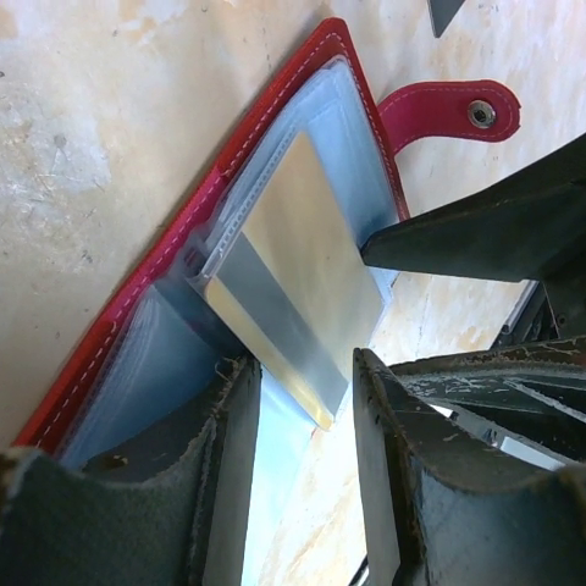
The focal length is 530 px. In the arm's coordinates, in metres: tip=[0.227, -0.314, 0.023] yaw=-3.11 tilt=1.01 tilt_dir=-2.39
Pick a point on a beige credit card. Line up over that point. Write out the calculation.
Beige credit card: pixel (293, 296)
Where the gripper would land: (283, 354)
Gap right in the image ≈ 0.006 m
Gap up in the image ≈ 0.016 m
Image right, in the arm's axes = (cos(yaw), sin(yaw)) = (cos(-3.11), sin(-3.11)) = (-1.000, -0.032)
Image up, in the arm's axes = (-sin(yaw), cos(yaw)) = (0.032, -1.000)
Move = gap right * image right + gap up * image up = 0.006 * (-1.000, -0.032) + 0.016 * (0.032, -1.000) = (-0.005, -0.016) m
Goal = tip + move = (0.227, -0.314) + (-0.005, -0.016) = (0.222, -0.330) m
Distance to move = sqrt((-0.005)^2 + (-0.016)^2) = 0.017 m
Lined up to begin with (within 0.02 m)? 0.017 < 0.02, so yes
